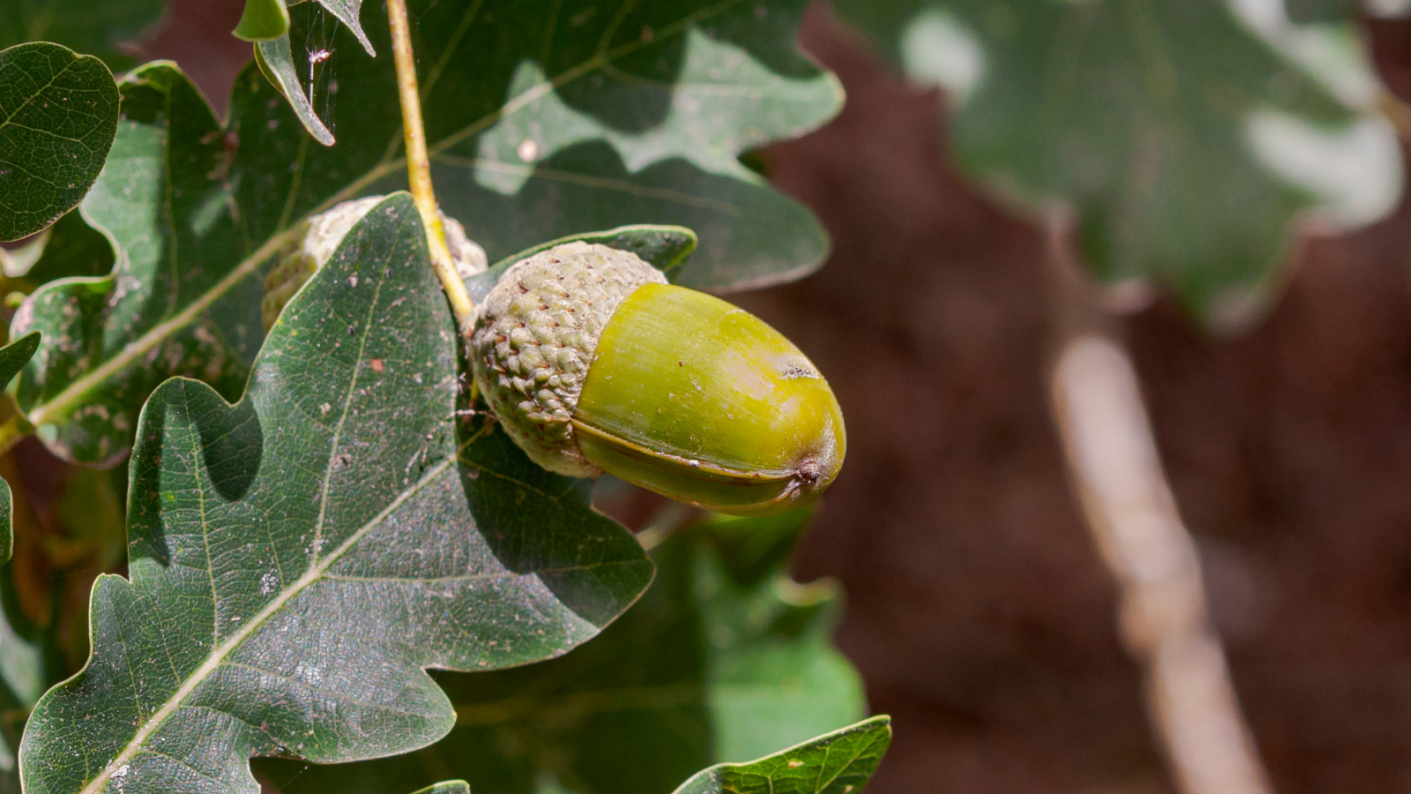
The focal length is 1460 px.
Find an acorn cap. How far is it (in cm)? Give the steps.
Pixel: (550, 343)
Opposite edges: (519, 445), (582, 242)
Size in the image = √((582 - 519)² + (445 - 242)²) = 213 px
Physical size ≈ 1.6 cm
Distance = focal length · physical size / size in the image = 1460 · 1.6 / 213 = 11.0 cm
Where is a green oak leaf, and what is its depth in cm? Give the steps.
Pixel: (147, 279)
Opposite edges: (91, 462), (197, 92)
Size in the image = √((197 - 91)² + (462 - 92)²) = 385 px
Physical size ≈ 3.3 cm
Distance = focal length · physical size / size in the image = 1460 · 3.3 / 385 = 12.5 cm
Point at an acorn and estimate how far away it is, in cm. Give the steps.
Pixel: (653, 383)
Opposite edges: (480, 310), (841, 465)
Size in the image = √((841 - 480)² + (465 - 310)²) = 393 px
Physical size ≈ 2.9 cm
Distance = focal length · physical size / size in the image = 1460 · 2.9 / 393 = 10.8 cm
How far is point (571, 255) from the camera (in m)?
0.111
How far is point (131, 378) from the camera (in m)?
0.126
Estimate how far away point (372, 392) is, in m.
0.107
